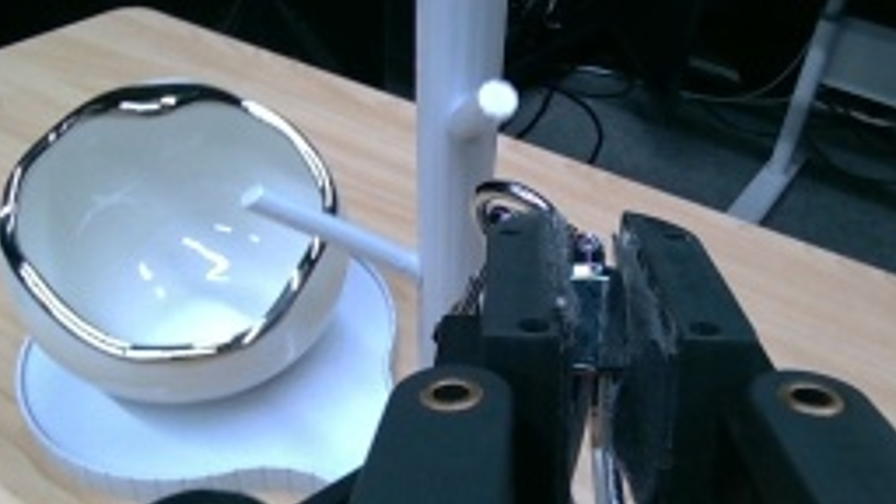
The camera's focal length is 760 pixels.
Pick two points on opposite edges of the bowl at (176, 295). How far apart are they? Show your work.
Actual size ≈ 12.7 cm
Opposite edges: (146, 84), (199, 402)
Size in pixels = sqrt((199 - 146)^2 + (402 - 84)^2) = 322 px
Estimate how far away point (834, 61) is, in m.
1.53
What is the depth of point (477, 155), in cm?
18.5
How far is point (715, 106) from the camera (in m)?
1.95
